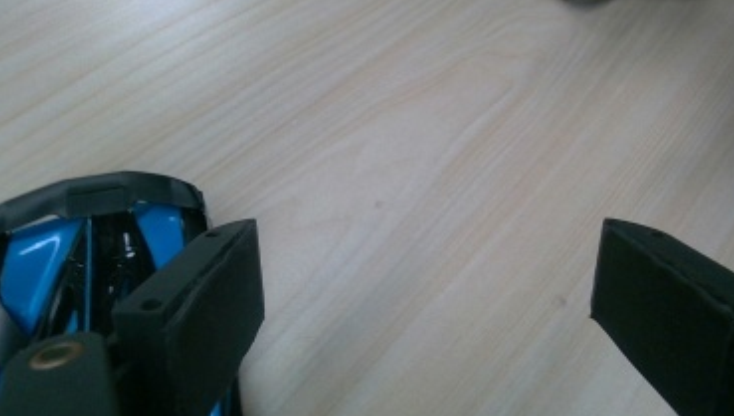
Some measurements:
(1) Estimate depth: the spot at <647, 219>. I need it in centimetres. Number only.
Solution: 19.6
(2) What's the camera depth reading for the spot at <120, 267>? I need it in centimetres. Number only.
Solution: 14.3
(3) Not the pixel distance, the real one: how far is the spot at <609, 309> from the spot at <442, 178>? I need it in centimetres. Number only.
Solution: 11.3
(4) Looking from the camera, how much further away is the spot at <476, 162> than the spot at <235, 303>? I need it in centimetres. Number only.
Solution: 11.6
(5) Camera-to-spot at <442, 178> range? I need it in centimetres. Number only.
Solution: 19.5
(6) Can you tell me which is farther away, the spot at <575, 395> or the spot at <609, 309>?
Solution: spot at <575, 395>
